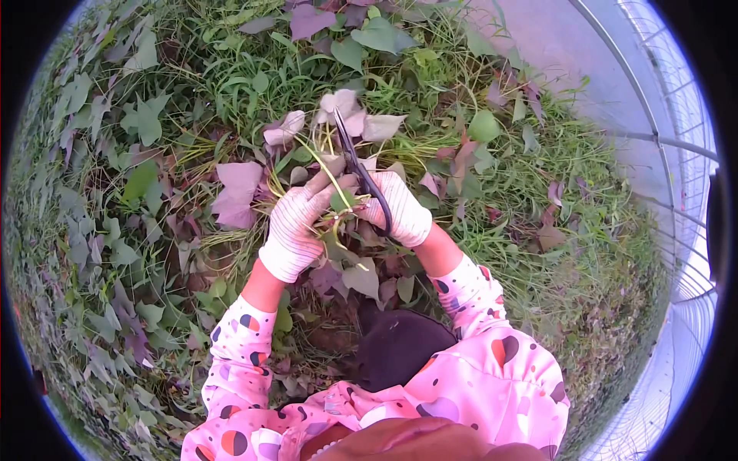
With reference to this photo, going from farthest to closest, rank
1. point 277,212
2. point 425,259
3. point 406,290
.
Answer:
point 406,290 → point 425,259 → point 277,212

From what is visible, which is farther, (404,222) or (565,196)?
(565,196)

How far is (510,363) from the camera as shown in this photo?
124 mm

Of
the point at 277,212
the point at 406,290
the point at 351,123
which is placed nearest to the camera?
the point at 277,212

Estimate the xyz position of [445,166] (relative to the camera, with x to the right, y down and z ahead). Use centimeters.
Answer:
(15.5, -11.8, 42.1)

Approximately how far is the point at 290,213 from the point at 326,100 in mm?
206

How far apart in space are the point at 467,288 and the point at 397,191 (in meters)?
0.186

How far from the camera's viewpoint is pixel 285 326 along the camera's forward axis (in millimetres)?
380

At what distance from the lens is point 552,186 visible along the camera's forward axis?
43.8 centimetres

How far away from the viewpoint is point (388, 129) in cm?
40.3

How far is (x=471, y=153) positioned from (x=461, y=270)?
0.718ft

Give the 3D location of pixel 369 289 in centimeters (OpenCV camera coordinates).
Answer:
(0.9, 10.8, 40.8)

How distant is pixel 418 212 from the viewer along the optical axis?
29.5 cm

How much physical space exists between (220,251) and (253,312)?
325mm

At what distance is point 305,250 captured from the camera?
0.934ft

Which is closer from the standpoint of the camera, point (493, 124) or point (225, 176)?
point (225, 176)

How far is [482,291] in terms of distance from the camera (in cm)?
33.2

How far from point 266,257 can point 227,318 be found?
13.0cm

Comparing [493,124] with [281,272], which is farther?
[493,124]

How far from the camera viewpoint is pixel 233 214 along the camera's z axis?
0.383 m

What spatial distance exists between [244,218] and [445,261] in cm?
34.6

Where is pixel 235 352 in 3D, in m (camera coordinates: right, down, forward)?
(-0.191, 0.185, 0.278)

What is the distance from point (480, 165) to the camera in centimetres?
41.9
